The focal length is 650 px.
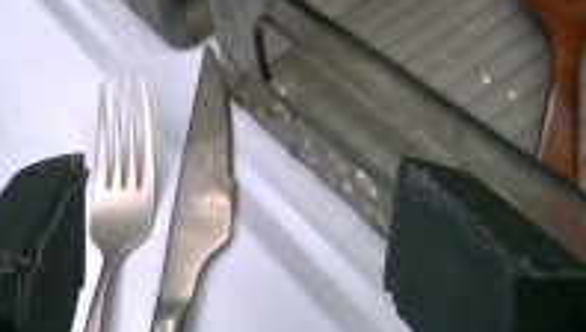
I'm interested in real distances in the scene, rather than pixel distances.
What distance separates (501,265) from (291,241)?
14.1 cm

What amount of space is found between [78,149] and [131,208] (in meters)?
0.04

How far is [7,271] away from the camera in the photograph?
64 millimetres

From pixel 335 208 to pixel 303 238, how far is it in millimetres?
16

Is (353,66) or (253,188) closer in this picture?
(353,66)

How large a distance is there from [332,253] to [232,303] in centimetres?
3.6

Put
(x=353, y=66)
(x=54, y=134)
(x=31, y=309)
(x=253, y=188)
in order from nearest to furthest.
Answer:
(x=31, y=309) < (x=353, y=66) < (x=253, y=188) < (x=54, y=134)

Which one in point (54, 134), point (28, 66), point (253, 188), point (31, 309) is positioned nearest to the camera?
point (31, 309)

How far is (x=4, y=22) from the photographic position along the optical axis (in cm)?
29.9

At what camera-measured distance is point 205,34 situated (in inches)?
10.99

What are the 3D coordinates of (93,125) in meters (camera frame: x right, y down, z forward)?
(-0.081, -0.016, 0.253)

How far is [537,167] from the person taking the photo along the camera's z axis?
136mm

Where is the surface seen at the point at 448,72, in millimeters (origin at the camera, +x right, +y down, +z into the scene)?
(57, -35, 257)

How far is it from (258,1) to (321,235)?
7.8 cm

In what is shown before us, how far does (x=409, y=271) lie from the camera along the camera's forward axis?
0.332 feet

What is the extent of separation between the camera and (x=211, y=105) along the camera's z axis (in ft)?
0.83

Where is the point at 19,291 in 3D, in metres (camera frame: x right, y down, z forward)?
(-0.029, 0.013, 0.065)

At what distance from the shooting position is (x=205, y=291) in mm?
205

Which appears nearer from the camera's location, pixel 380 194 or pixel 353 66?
pixel 353 66

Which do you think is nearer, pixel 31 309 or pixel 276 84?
pixel 31 309

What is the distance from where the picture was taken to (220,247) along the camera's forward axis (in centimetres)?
21.4

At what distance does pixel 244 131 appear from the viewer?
0.806 ft

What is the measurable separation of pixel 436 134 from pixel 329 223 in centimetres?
7.2
